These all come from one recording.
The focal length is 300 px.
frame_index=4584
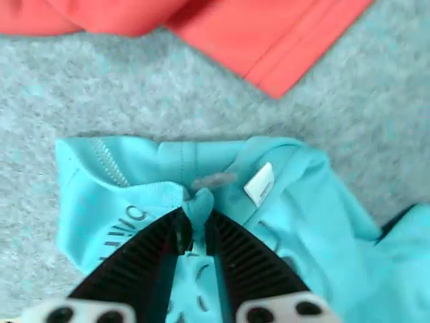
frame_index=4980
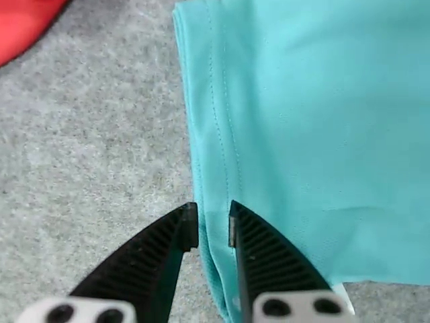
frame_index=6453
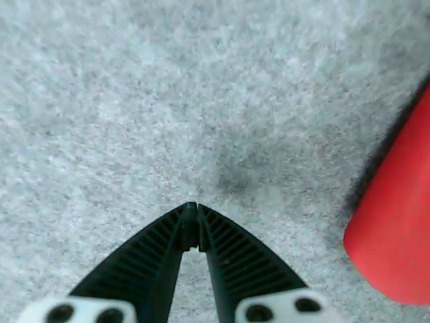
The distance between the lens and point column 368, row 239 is 13.4 cm.
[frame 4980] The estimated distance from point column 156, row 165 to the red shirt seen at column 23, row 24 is 9.0 cm.
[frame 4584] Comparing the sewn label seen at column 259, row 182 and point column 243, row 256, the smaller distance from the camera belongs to point column 243, row 256.
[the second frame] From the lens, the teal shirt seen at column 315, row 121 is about 15.3 cm away.
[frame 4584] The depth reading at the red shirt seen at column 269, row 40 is 13.1 cm.
